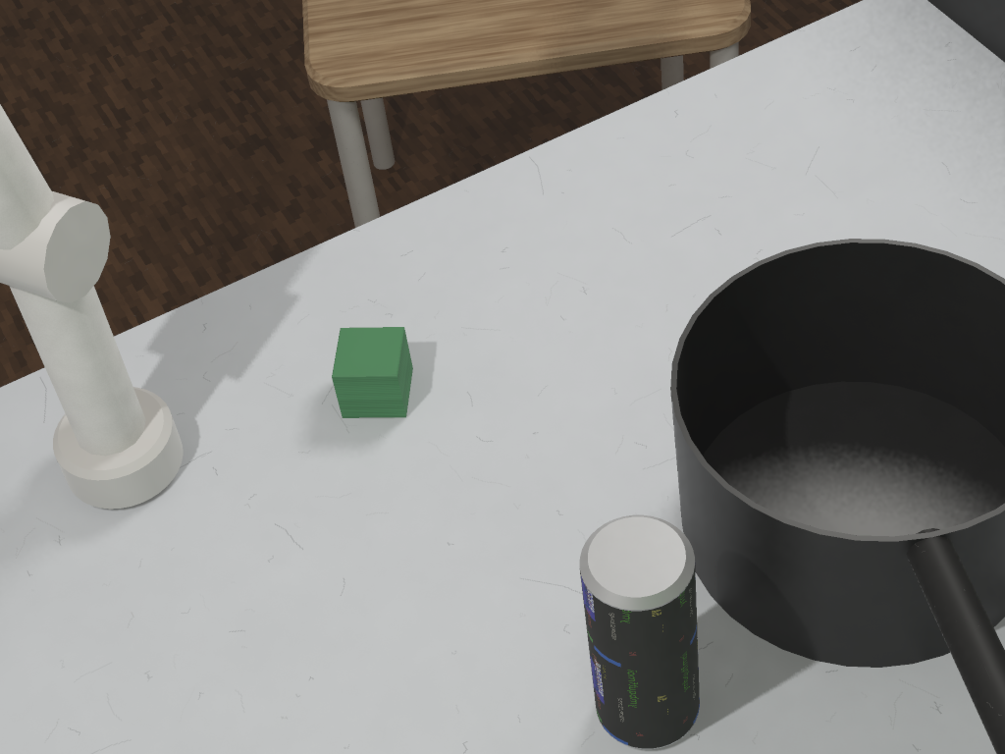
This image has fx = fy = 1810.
Operator: How far is the cube at (x=372, y=372) from where the picture was taken? A rough figure will do.
Robot: 105 centimeters
Operator: What's the range from the camera to the pot at (x=853, y=445)? A rough figure will do.
Robot: 102 centimeters
Operator: How far back from the lens is the can at (x=642, y=629)? A rough figure will do.
Robot: 83 centimeters
Operator: How far is the spot at pixel (x=747, y=621) from me, looking through this camera? A rough figure will do.
Robot: 95 centimeters
Operator: Camera-to-spot at pixel (x=752, y=350) range? A rough figure will do.
Robot: 101 centimeters
